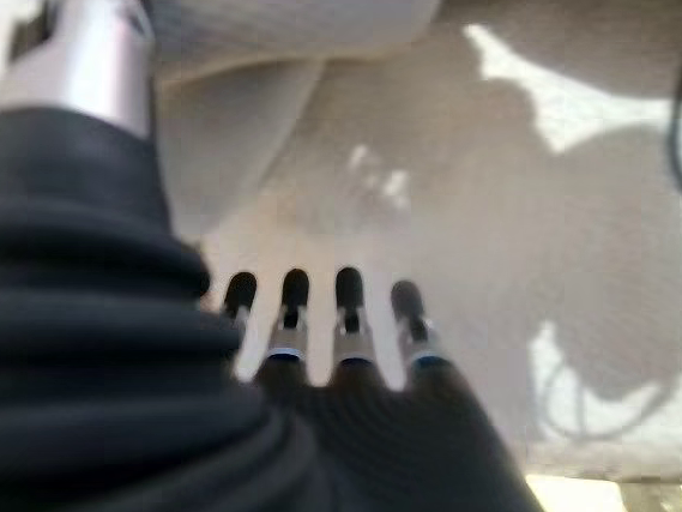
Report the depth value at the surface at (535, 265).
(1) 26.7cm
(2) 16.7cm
1
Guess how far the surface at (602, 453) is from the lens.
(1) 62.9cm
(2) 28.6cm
2
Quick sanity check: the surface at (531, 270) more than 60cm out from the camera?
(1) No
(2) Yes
1
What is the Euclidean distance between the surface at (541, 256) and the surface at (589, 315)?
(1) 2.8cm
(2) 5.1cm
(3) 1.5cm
2
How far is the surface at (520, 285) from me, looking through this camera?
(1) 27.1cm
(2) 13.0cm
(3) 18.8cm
1
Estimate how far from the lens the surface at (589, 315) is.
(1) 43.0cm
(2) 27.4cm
2
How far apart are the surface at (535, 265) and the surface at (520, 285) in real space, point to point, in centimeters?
1.6cm
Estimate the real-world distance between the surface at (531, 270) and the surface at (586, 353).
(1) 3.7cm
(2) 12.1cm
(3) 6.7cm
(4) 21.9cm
3
